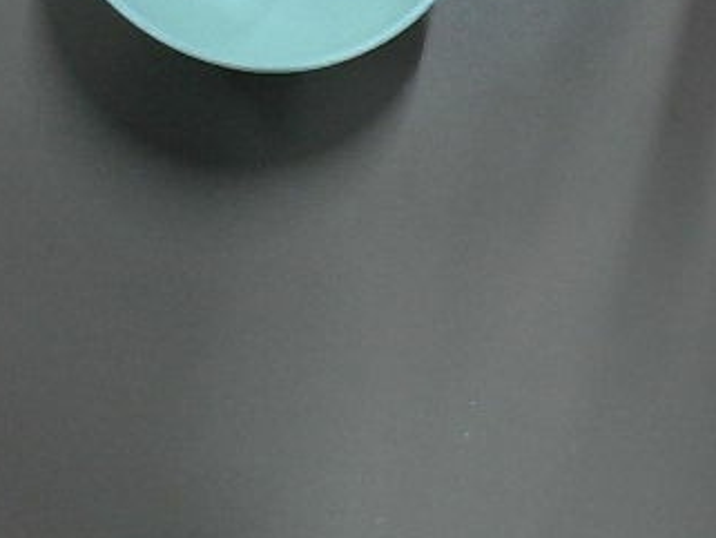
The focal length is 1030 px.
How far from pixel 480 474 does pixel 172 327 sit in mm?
122

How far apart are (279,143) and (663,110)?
0.141 metres

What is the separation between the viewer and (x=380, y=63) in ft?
1.227

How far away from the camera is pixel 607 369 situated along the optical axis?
37.4cm

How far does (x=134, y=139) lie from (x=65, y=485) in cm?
12.3

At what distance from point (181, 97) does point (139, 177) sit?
0.032 metres

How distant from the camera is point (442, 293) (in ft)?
1.219

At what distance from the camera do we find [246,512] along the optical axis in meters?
0.365

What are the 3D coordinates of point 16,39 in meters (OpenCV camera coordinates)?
(-0.118, -0.079, 0.367)

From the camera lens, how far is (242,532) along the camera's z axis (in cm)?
36.4

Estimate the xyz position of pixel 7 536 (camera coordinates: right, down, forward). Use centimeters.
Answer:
(-12.2, 9.3, 36.0)

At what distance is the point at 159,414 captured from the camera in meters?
0.364

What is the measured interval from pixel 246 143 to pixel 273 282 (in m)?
0.050

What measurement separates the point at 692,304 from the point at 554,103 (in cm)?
9.0

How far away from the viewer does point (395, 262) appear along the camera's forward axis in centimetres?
37.1

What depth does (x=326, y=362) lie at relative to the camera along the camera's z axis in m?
0.368

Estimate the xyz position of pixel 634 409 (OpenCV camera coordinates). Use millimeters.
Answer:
(102, 52, 374)

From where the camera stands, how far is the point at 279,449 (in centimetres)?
36.6
